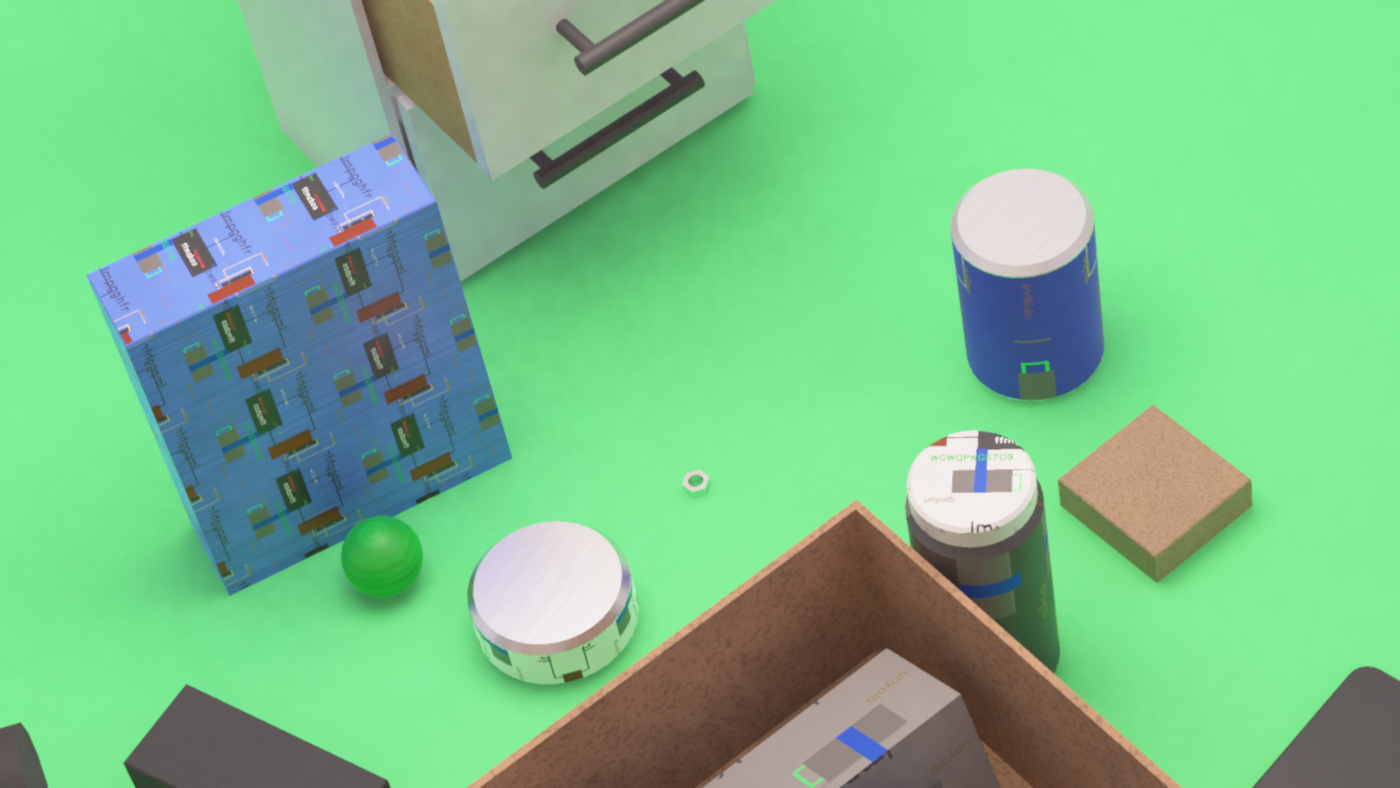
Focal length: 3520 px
Estimate the distance from the camera to the can seen at (553, 602). Use meters. Just the number.
Answer: 1.8
From where this photo was taken, how far away is the box seen at (306, 361) (meters)? Just the number.
Answer: 1.8
depth of the point at (13, 150)
Use meters. Just the number.
Answer: 2.1
Given 1.1 m, is the point at (1113, 7) nearer the camera than that?
Answer: No.
Find the distance between the point at (854, 45) and the camera. Use meters. Just the number.
Answer: 2.1
What's the z-distance of the nut seen at (695, 479) from the camera (meters)? Just the number.
Answer: 1.9
How far is the point at (753, 740) from me, looking through this camera (meters)? Just the number.
Answer: 1.8
